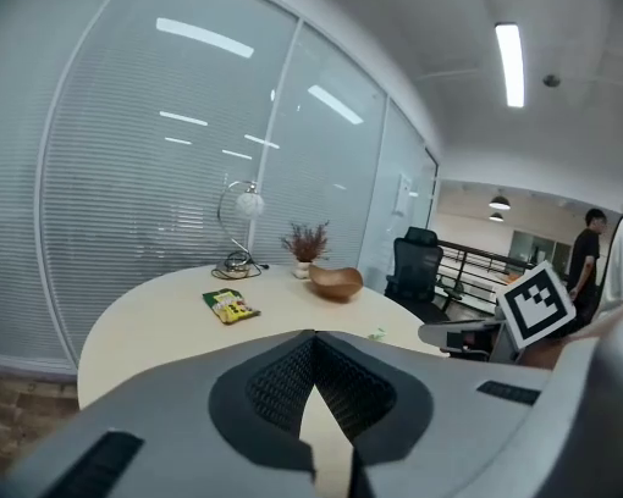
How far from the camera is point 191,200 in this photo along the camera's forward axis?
2.521ft

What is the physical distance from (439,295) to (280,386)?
12.023ft

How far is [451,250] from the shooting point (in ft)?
10.293

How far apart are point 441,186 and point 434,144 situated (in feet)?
3.484

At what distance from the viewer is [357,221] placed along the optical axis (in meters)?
1.605

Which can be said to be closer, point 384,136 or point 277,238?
point 277,238

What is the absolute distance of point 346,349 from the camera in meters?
0.086

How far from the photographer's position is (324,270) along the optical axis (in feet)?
2.700

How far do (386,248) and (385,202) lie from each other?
0.579 meters

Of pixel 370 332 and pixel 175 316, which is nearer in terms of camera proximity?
pixel 175 316

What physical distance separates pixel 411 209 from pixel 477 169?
1.940 m

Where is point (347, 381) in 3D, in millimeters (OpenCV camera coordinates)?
(17, 64, 77)

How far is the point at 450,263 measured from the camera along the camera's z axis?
313.6cm

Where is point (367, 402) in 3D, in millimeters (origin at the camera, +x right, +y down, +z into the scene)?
(24, 67, 65)

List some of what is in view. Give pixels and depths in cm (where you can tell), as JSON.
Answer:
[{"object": "green-and-yellow snack packet", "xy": [230, 305], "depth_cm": 49.3}, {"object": "brown wooden bowl", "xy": [336, 283]}]

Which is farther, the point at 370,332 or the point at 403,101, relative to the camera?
the point at 403,101

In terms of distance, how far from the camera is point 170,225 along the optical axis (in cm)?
73.3

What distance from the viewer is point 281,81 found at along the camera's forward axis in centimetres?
83.7
